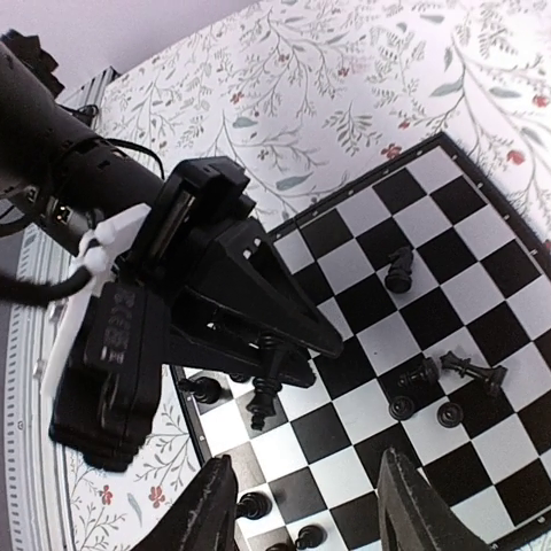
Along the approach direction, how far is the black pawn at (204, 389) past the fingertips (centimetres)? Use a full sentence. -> The forward offset of the black pawn at (204, 389) from the gripper's fingertips along the tool axis is 13.9 centimetres.
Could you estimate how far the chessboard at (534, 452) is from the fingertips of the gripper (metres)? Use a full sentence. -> The distance separating the chessboard at (534, 452) from the fingertips is 0.170 metres.
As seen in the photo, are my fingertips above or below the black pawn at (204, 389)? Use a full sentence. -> In the photo, the fingertips are below the black pawn at (204, 389).
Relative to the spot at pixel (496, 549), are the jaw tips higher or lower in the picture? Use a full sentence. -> In the picture, the jaw tips appear higher than the spot at pixel (496, 549).
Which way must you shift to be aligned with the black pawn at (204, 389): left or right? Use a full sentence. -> The black pawn at (204, 389) is positioned to the gripper's left.
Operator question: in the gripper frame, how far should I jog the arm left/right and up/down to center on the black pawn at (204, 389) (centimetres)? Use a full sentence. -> Move the gripper 6.8 centimetres to the left and 9.8 centimetres down.
